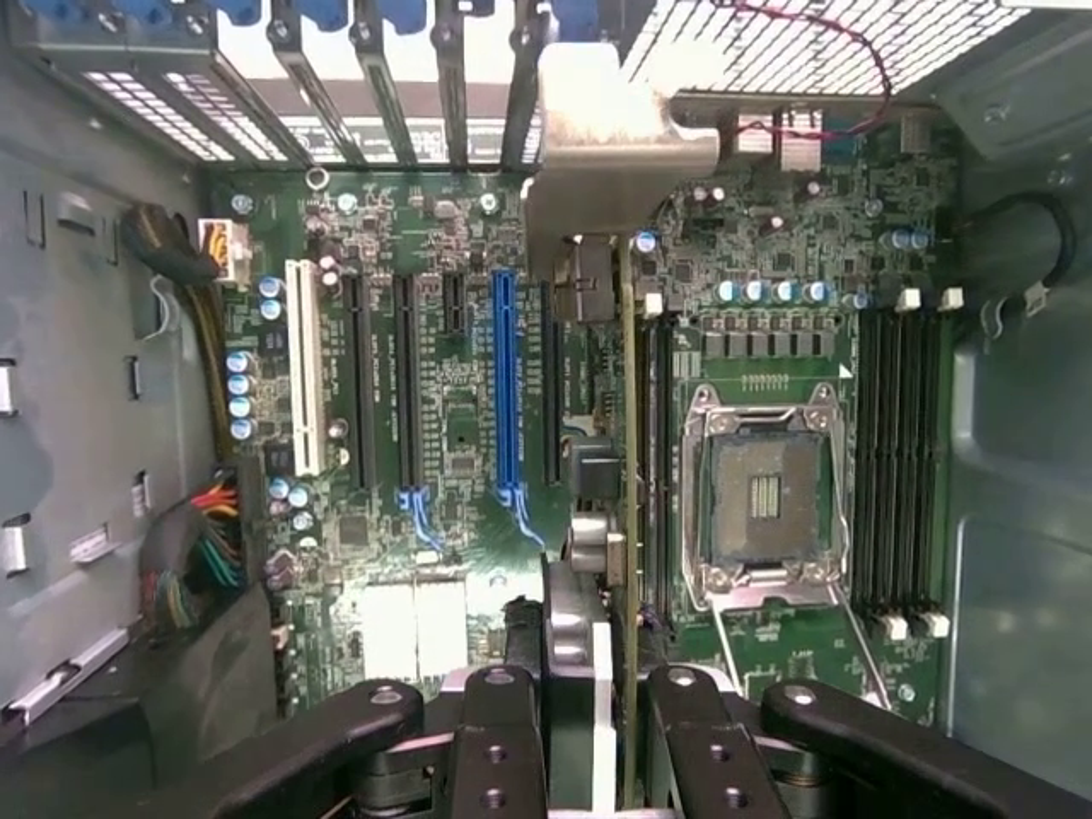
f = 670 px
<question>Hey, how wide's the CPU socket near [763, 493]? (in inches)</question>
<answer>3.0 in</answer>
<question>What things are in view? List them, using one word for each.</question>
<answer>Motherboard, gripper, wires, capacitors, screws, bracket</answer>
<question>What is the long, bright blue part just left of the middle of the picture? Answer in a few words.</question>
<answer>An expansion card slot</answer>
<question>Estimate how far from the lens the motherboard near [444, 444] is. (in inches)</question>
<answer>11.3 in</answer>
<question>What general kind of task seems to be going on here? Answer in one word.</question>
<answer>Assembly</answer>
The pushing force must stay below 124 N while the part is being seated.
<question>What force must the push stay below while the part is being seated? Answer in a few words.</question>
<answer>124 N</answer>
